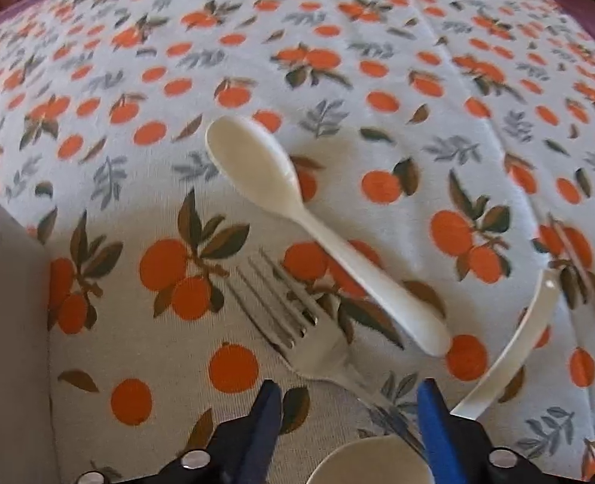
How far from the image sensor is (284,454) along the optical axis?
12.7 centimetres

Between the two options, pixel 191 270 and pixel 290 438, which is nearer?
pixel 290 438

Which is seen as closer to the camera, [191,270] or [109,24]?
[191,270]

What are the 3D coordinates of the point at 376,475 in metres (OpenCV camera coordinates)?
(0.026, 0.081, 0.107)

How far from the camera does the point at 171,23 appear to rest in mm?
280

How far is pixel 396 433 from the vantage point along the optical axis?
12.9cm

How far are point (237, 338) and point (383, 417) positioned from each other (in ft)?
0.225

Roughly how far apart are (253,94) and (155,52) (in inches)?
4.43

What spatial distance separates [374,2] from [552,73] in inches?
7.22

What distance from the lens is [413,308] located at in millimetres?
150

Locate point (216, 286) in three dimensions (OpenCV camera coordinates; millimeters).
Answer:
(-37, 19, 161)

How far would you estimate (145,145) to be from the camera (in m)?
0.204

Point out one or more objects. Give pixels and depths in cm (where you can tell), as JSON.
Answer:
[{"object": "white spoon", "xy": [286, 195], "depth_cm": 18.0}, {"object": "grey tray", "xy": [17, 309]}, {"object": "metal fork", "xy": [301, 330], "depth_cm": 15.1}]

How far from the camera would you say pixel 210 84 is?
0.750 feet

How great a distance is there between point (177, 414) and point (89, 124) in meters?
0.198

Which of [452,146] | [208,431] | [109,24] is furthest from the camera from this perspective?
[109,24]

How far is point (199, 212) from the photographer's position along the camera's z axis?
17.9cm

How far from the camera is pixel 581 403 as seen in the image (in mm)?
129
